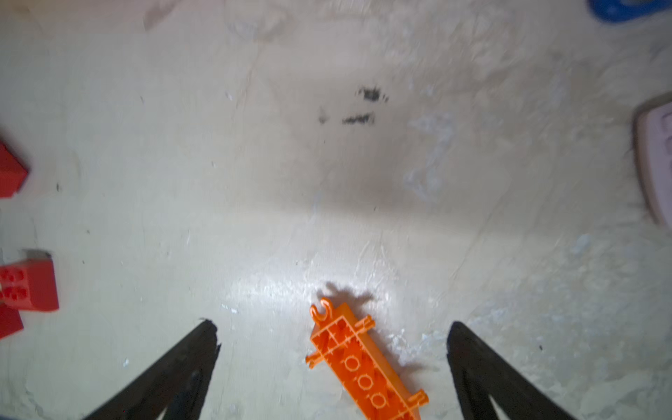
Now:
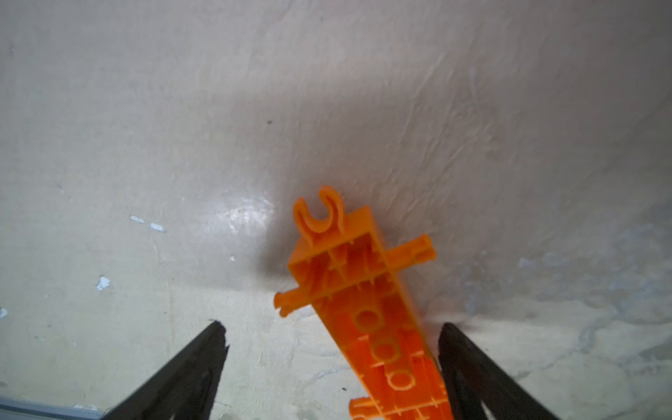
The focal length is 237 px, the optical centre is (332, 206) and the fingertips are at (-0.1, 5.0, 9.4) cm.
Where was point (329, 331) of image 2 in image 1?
[334, 372]
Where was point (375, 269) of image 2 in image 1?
[349, 335]
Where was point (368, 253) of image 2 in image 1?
[345, 327]
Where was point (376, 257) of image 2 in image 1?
[348, 329]
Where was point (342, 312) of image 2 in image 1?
[339, 361]
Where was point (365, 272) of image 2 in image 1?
[345, 337]
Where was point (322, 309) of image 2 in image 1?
[329, 361]
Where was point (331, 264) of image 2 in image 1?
[329, 335]
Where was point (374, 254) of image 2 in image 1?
[347, 327]
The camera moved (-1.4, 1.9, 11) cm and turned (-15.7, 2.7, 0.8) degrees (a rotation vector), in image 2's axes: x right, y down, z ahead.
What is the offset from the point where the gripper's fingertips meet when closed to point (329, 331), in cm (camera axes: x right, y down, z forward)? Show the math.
Match in image 1: (334, 372)
Lens distortion: small, but non-square pixels can throw off triangulation
Estimated depth ≈ 8.3 cm
Right of the camera ≈ -0.1 cm
Down from the camera ≈ 4.1 cm
Offset = (right, down, depth) − fingertips = (-0.1, 4.1, 8.3) − (-0.1, 5.0, 9.4) = (0.0, -0.9, -1.1) cm
Would closing now pinch that exact spot? maybe
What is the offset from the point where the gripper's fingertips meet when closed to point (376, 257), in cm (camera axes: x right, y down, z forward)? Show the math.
Match in image 1: (348, 329)
Lens distortion: small, but non-square pixels can throw off triangulation
Estimated depth ≈ 7.8 cm
Right of the camera = (x − centre x) × depth ÷ focal length = (376 − 332) × 7.8 ÷ 237 = 1.4 cm
Down from the camera = (y − centre y) × depth ÷ focal length = (257 − 206) × 7.8 ÷ 237 = 1.7 cm
Offset = (right, down, depth) − fingertips = (1.4, 1.7, 7.8) − (-0.1, 5.0, 9.4) = (1.5, -3.3, -1.6) cm
Would closing now pinch that exact spot? no
